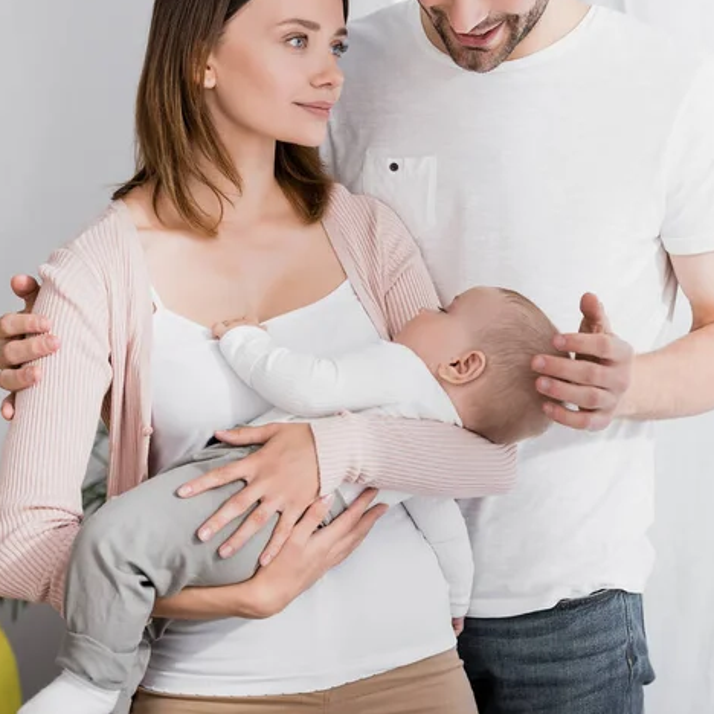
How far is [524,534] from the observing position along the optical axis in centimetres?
172

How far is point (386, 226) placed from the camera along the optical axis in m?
1.73

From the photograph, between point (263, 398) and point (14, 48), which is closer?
point (263, 398)

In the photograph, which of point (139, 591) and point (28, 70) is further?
point (28, 70)

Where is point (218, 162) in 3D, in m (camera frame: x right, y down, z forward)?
(-0.18, -0.26, 1.69)

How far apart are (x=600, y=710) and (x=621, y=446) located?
0.36m

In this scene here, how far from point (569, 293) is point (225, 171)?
1.62 feet

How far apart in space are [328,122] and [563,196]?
392 mm

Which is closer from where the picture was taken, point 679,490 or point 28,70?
point 679,490

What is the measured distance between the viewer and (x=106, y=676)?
1366mm

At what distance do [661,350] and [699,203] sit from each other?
0.20 meters

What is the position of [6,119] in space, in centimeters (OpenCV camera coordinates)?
(-78, -53, 282)

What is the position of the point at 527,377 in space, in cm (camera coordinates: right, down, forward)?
(21, 3, 158)

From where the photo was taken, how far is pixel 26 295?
167 centimetres

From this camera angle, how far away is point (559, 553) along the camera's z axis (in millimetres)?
1715

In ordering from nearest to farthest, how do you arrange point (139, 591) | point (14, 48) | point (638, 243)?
point (139, 591), point (638, 243), point (14, 48)

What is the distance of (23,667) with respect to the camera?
3.05m

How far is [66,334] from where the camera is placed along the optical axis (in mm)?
1516

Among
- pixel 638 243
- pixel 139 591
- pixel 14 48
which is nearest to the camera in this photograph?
pixel 139 591

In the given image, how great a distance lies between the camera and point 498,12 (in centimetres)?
163

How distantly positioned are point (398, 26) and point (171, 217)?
0.47 meters

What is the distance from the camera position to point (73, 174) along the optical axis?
2.85 m

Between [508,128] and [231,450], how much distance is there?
1.99 ft
